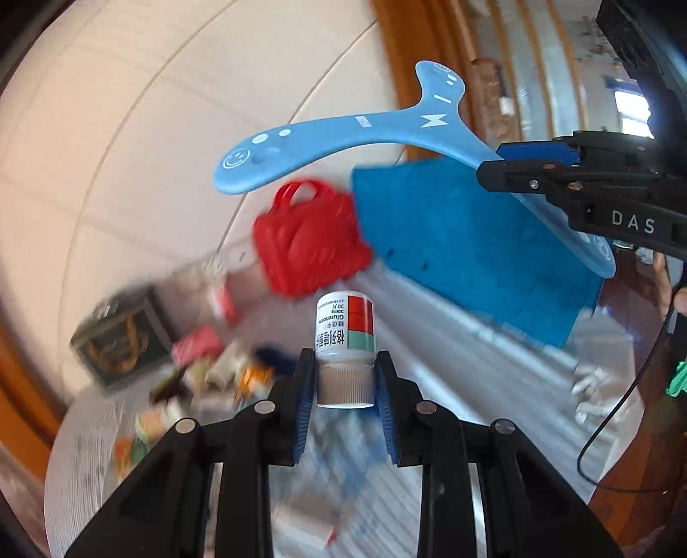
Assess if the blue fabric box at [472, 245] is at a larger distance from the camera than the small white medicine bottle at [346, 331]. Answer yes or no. Yes.
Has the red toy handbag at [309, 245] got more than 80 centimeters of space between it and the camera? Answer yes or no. No.
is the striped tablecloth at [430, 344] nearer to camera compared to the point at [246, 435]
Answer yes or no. No.
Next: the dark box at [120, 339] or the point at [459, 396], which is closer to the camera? The point at [459, 396].
